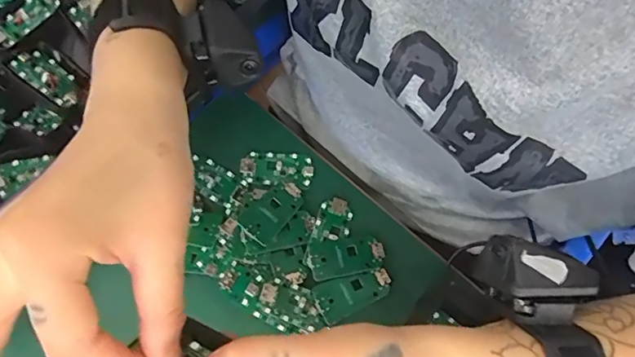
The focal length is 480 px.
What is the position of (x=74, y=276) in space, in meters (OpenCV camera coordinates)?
(-0.089, 0.036, 0.175)

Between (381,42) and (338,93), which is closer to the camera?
(381,42)

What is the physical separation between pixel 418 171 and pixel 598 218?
0.15m

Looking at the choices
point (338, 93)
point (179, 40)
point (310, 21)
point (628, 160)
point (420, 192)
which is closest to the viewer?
point (628, 160)

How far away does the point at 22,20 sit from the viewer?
1.338 feet

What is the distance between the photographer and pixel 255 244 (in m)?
0.39

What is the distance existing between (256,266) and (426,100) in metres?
0.20

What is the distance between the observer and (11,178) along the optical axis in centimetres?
38.4

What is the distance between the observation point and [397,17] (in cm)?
25.7

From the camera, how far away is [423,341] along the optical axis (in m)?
0.22

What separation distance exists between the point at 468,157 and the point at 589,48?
0.11 metres

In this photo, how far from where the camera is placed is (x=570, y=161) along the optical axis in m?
0.26

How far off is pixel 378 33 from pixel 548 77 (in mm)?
91

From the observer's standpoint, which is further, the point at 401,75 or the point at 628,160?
the point at 401,75

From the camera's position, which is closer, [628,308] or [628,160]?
[628,160]

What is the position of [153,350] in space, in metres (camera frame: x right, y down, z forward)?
(-0.069, 0.073, 0.203)

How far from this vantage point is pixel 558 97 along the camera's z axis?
216 millimetres

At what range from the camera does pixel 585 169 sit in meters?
0.26

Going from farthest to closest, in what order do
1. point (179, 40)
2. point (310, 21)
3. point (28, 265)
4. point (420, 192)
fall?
point (420, 192)
point (310, 21)
point (179, 40)
point (28, 265)

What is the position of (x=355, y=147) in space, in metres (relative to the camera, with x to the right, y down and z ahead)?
(0.035, -0.029, 0.439)

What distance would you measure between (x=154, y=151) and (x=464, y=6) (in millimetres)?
159

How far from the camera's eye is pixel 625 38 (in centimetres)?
19.2

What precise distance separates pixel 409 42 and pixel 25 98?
1.139 ft
